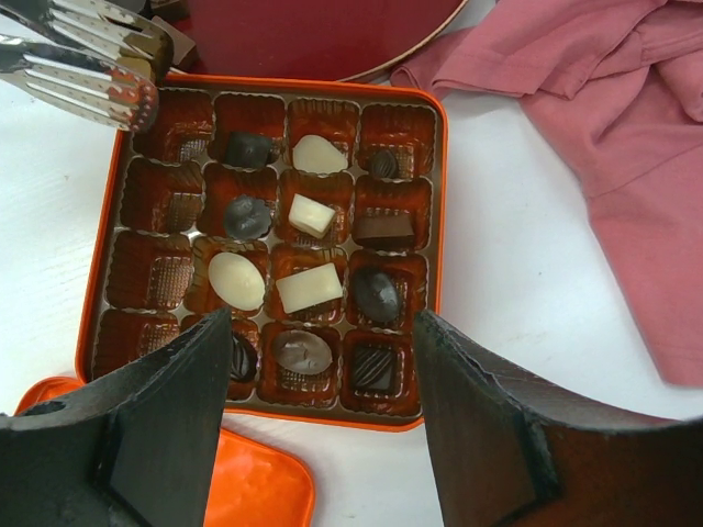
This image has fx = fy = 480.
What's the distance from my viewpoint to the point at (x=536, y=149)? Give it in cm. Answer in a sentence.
The distance from the camera to the point at (x=536, y=149) is 32.3 centimeters.
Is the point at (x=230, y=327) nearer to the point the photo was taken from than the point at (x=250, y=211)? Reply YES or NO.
YES.
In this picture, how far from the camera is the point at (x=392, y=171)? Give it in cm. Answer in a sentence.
The point at (x=392, y=171) has a depth from the camera of 29.5 centimeters.
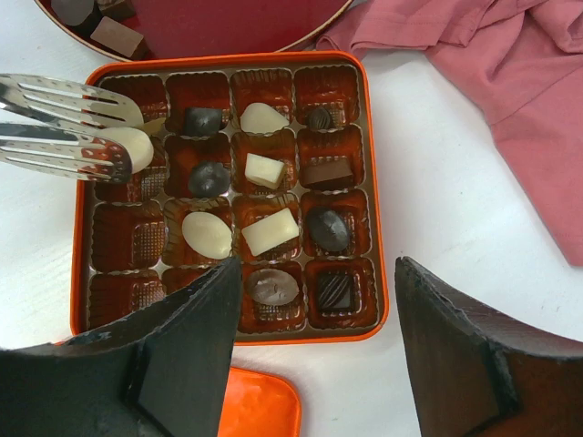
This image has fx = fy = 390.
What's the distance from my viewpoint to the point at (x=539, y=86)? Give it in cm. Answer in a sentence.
The distance from the camera to the point at (x=539, y=86) is 28.9 centimeters.
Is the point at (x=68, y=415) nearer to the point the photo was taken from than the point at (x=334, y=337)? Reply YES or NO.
YES.
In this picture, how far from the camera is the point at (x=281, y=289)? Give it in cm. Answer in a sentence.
The point at (x=281, y=289) has a depth from the camera of 26.5 centimeters.
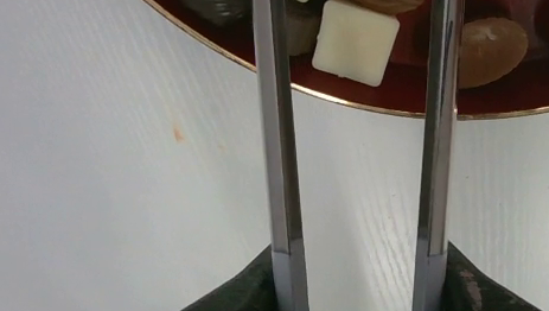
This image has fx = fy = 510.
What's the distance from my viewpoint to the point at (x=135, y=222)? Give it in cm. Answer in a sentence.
The distance from the camera to the point at (x=135, y=222) is 29.4 centimeters.
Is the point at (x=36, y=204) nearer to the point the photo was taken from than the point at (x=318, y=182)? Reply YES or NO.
NO.
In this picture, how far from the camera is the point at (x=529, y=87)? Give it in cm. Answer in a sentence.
The point at (x=529, y=87) has a depth from the camera of 18.0 centimeters.
